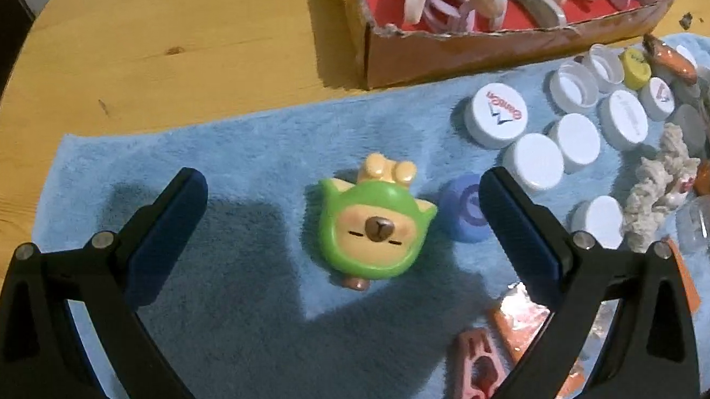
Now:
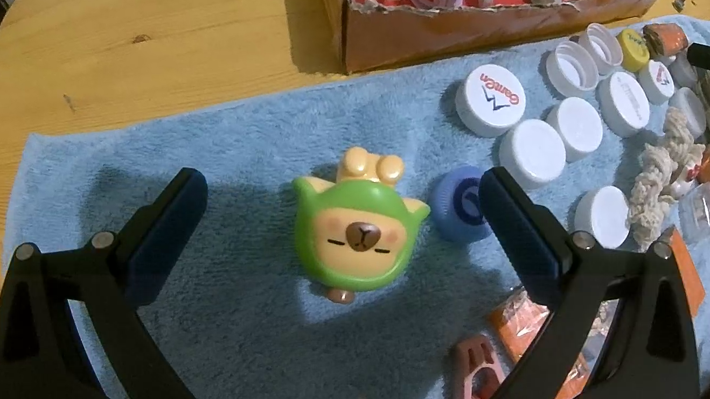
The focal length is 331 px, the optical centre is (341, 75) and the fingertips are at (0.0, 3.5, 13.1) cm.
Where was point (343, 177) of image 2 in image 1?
[363, 179]
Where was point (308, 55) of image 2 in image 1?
[333, 71]
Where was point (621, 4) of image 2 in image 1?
[624, 25]
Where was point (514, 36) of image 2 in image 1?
[521, 56]
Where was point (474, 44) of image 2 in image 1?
[484, 64]
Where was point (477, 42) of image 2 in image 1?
[486, 62]
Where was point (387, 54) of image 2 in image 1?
[404, 72]
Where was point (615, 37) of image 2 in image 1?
[617, 56]
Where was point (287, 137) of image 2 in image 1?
[312, 144]
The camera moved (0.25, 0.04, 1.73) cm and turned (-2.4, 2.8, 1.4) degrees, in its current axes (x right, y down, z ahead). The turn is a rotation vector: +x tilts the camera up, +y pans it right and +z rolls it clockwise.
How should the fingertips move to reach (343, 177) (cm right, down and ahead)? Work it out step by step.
Same point in image 1: (363, 179)
Lens distortion: too large to triangulate
Estimated depth ≈ 10.1 cm
Right of the camera = (x - centre x) · depth / focal length = (343 - 341) · 10.1 / 331 = 0.1 cm
Down from the camera = (y - centre y) · depth / focal length = (177 - 75) · 10.1 / 331 = 3.1 cm
Offset = (right, down, depth) - fingertips = (0.1, 3.1, 10.1) - (0.0, 3.5, 13.1) = (0.1, -0.4, -3.0) cm
Between the fingers? maybe
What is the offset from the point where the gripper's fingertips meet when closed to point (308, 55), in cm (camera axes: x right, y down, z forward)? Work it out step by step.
Same point in image 1: (333, 71)
Lens distortion: small
With the camera's turn undone = (333, 71) rotated by (2.4, -2.8, -1.4) degrees = (316, 57)
Disparity in x = 316 - 308 = 8 px, too small to triangulate
Estimated depth ≈ 16.8 cm
Right of the camera = (x - centre x) · depth / focal length = (308 - 341) · 16.8 / 331 = -1.7 cm
Down from the camera = (y - centre y) · depth / focal length = (55 - 75) · 16.8 / 331 = -1.0 cm
Offset = (right, down, depth) - fingertips = (-1.7, -1.0, 16.8) - (0.0, 3.5, 13.1) = (-1.7, -4.5, 3.7) cm
Between the fingers? no
